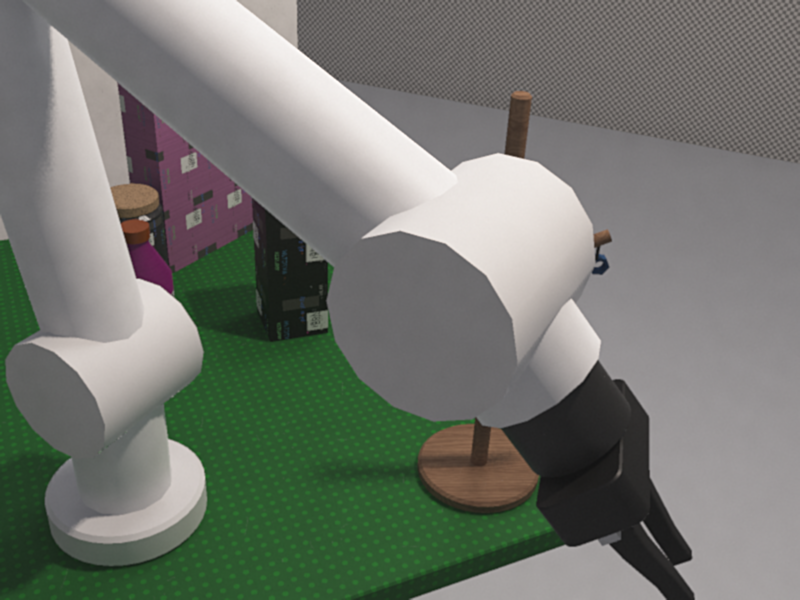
### For the spot at pixel <114, 509> and the spot at pixel <572, 563>, whose distance to the camera is larger?
spot at pixel <572, 563>

### For the spot at pixel <451, 415> and the spot at pixel <284, 235>, whose distance to the camera is larger?
spot at pixel <284, 235>

### For the spot at pixel <479, 360> and the spot at pixel <788, 365>, whose distance to the camera is larger?
spot at pixel <788, 365>

### Report the depth value at the spot at pixel <463, 190>. Give it in cm. Just the number.
46.4

